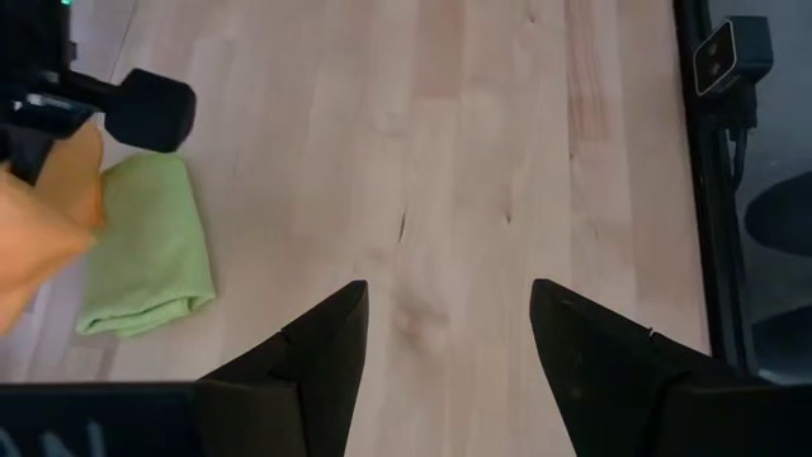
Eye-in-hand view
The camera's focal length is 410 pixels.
* **the orange cloth located at (52,213) offset from gripper (L/R):** left 23.7 cm
* **the green towel located at (150,286) offset from gripper (L/R):** left 22.8 cm
* **distance camera to the orange cloth located at (52,213):** 25.8 cm
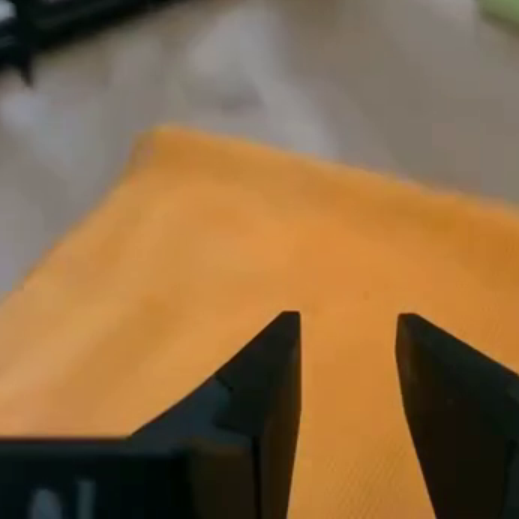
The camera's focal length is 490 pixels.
* **the orange cloth located at (243,231) offset from gripper (L/R):** left 4.6 cm
* **distance camera to the orange cloth located at (243,231):** 24.8 cm
